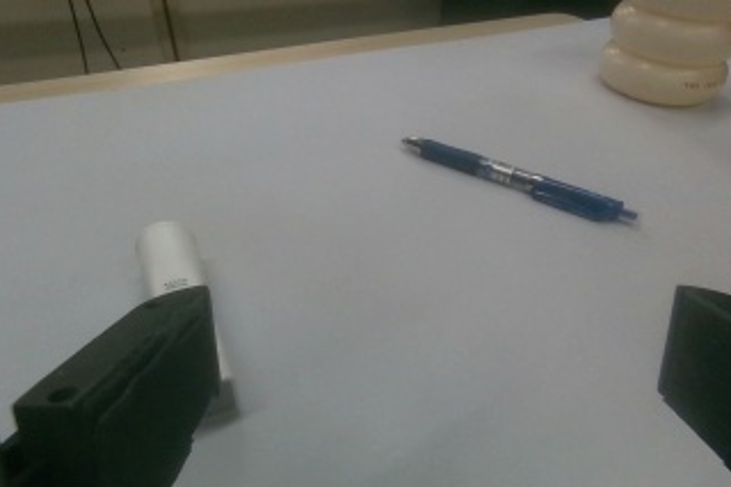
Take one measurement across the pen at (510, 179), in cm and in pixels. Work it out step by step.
Actual size ≈ 14.6 cm
Edges: (404, 145), (634, 220)
Size in pixels = √((634 − 404)² + (220 − 145)²) = 242 px
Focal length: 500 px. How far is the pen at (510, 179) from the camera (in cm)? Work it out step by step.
Distance from the camera = focal length × actual size / size in pixels = 500 × 14.6 / 242 = 30.2 cm
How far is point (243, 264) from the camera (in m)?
0.230
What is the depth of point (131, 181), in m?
0.274
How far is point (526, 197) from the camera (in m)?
0.288
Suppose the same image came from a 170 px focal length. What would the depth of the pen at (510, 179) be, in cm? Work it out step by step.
Distance from the camera = focal length × actual size / size in pixels = 170 × 14.6 / 242 = 10.3 cm
